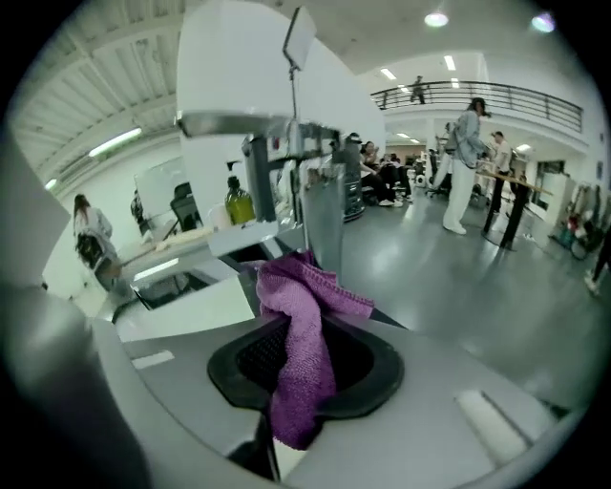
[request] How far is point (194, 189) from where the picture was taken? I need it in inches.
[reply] 25.3 inches
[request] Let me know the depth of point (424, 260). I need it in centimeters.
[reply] 102.1 centimeters
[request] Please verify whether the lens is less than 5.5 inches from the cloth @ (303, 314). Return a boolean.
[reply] true
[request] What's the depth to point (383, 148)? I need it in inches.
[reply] 118.8 inches
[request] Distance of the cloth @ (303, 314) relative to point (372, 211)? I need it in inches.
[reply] 89.2 inches
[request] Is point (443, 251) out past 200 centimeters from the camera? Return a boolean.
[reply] false
